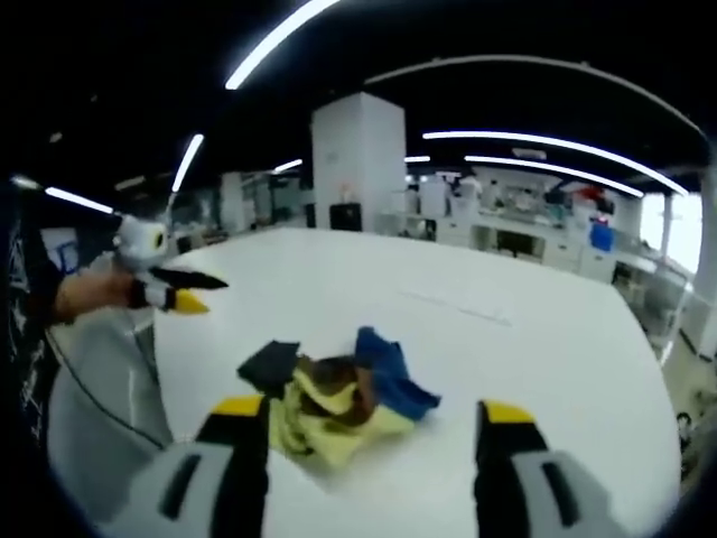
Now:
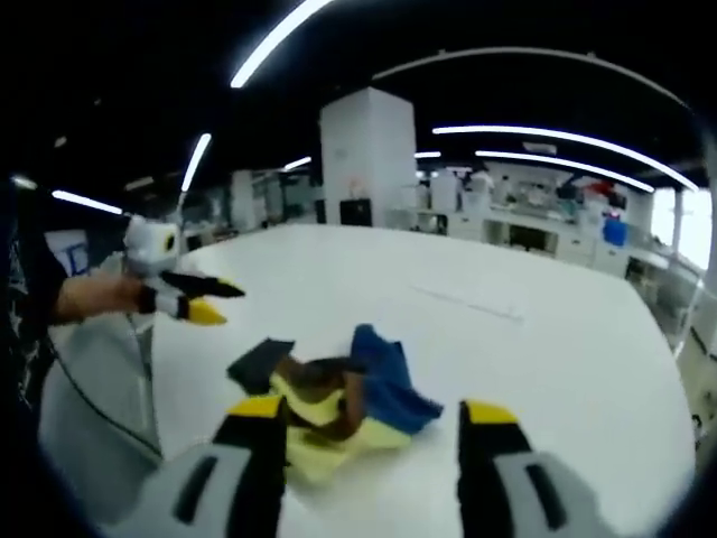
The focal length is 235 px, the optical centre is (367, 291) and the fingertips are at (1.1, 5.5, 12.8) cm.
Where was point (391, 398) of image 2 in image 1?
[397, 390]
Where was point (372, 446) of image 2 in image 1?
[383, 431]
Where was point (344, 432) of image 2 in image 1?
[360, 418]
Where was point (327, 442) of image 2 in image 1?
[344, 428]
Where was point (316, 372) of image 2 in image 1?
[327, 369]
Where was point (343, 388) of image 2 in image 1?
[356, 381]
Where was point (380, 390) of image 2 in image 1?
[387, 383]
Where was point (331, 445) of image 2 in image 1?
[346, 431]
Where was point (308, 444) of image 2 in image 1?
[328, 431]
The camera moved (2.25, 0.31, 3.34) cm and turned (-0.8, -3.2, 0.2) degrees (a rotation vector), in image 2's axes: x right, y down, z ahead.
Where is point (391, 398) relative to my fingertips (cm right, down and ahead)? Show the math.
Match in image 1: (397, 390)
Lens distortion: small
With the camera's turn undone = (397, 390) rotated by (0.8, 3.2, -0.2) degrees = (411, 387)
Parallax in x = 411 - 391 = 20 px
Pixels from centre = 411 - 367 = 44 px
Depth = (focal length * move right - pixels from centre * move ahead) / parallax = (235 * 2.25 - 44 * 3.34) / 20 = (528.75 - 146.96) / 20 = 381.79 / 20 = 19.1 cm
Right of the camera ≈ 2.1 cm
Down from the camera ≈ 9.4 cm
Offset = (right, down, depth) - fingertips = (2.1, 9.4, 19.1) - (1.1, 5.5, 12.8) = (1.0, 3.9, 6.3) cm
Would closing now pinch that exact spot? no
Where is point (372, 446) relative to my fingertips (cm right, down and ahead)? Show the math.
Match in image 1: (383, 431)
Lens distortion: significant, but it mostly cancels in the depth
With the camera's turn undone = (383, 431) rotated by (0.8, 3.2, -0.2) degrees = (397, 427)
Parallax in x = 397 - 372 = 25 px
Pixels from centre = 397 - 367 = 30 px
Depth = (focal length * move right - pixels from centre * move ahead) / parallax = (235 * 2.25 - 30 * 3.34) / 25 = (528.75 - 100.2) / 25 = 428.55 / 25 = 17.1 cm
Right of the camera ≈ 0.4 cm
Down from the camera ≈ 13.3 cm
Offset = (right, down, depth) - fingertips = (0.4, 13.3, 17.1) - (1.1, 5.5, 12.8) = (-0.7, 7.8, 4.3) cm
Would closing now pinch that exact spot? no
